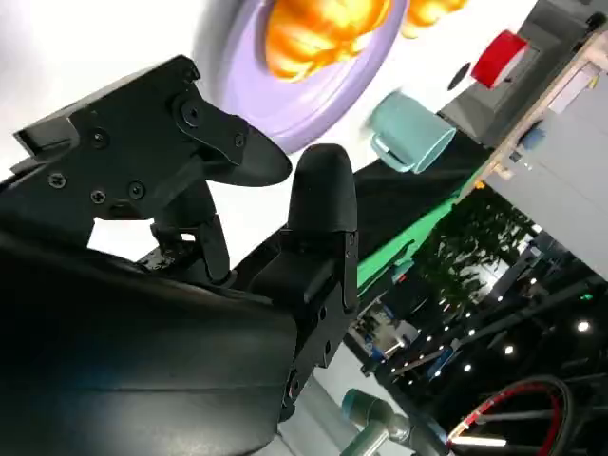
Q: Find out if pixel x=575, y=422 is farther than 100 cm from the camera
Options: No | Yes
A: Yes
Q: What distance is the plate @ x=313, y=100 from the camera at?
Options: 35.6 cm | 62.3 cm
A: 35.6 cm
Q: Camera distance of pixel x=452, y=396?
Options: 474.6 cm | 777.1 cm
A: 474.6 cm
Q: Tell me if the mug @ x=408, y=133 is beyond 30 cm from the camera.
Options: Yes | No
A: Yes
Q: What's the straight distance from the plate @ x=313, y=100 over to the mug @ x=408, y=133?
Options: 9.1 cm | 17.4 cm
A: 17.4 cm
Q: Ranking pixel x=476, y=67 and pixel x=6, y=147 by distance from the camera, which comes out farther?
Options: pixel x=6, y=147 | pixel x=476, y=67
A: pixel x=476, y=67
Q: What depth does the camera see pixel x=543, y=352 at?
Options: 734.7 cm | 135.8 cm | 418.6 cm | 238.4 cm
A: 418.6 cm
